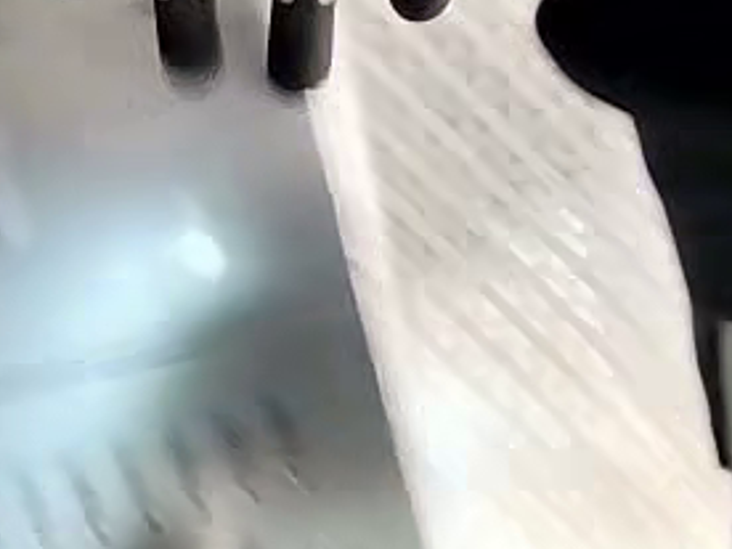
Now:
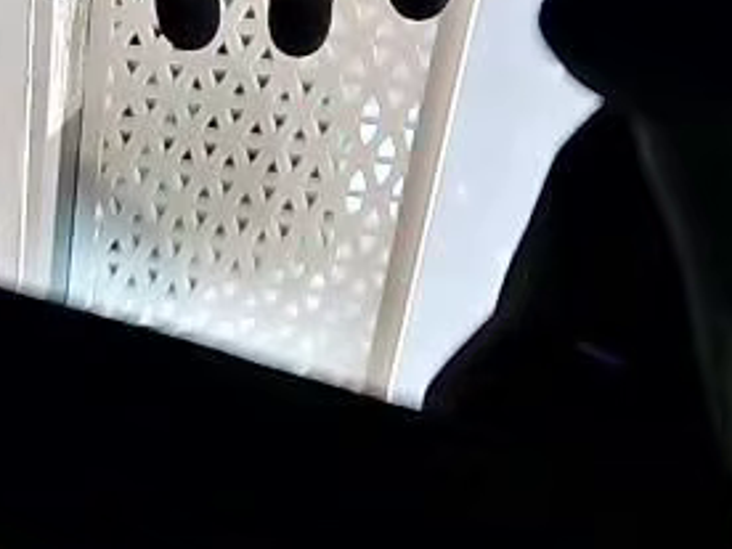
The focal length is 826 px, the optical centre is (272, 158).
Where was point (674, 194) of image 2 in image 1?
on the gripper
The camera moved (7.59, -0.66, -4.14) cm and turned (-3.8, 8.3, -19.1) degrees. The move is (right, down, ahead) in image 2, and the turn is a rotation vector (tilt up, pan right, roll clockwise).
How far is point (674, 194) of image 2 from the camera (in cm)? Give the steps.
In image 1: it moves with the camera, so can't triangulate
Depth by eye ≈ 7.7 cm
